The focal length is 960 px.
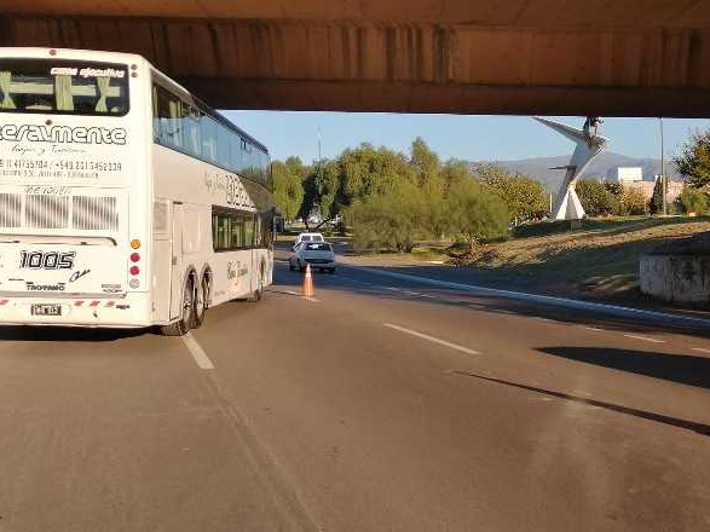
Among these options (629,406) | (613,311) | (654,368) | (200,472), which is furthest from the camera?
(613,311)

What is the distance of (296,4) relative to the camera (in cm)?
1622

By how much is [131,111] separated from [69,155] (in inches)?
40.9

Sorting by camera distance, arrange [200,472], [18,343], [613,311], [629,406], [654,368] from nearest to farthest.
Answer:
[200,472]
[629,406]
[654,368]
[18,343]
[613,311]

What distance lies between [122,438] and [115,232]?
240 inches

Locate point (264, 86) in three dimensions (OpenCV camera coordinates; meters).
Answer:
(-1.81, -3.62, 19.71)

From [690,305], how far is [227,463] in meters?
21.2

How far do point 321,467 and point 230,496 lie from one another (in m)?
0.93

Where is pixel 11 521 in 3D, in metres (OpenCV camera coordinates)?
(-2.03, 1.52, 5.97)

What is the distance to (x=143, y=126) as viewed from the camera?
13738 millimetres

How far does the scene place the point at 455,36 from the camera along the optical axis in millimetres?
17778

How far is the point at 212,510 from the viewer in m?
6.11

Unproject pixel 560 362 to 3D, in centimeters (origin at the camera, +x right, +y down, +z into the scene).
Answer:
(289, 135, 1333)

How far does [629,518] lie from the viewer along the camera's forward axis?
227 inches

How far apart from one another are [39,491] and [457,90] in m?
14.3

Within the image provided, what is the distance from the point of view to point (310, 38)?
18.2m

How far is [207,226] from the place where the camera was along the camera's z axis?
1804cm

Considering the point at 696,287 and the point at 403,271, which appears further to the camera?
the point at 403,271

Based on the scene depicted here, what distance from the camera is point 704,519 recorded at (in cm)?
570

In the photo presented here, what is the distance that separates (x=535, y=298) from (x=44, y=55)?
2011 cm

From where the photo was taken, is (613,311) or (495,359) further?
(613,311)

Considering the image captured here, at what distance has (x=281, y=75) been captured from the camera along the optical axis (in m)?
18.9
